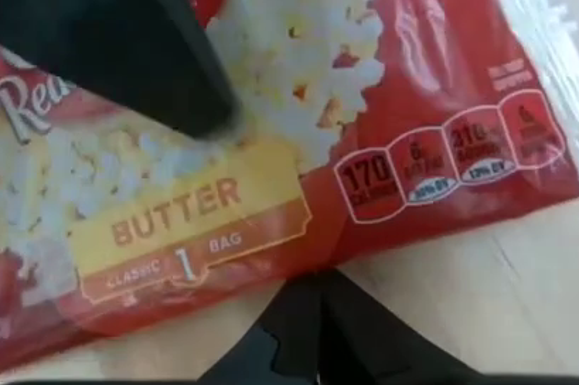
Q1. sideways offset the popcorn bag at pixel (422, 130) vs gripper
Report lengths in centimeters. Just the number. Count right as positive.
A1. +2.0

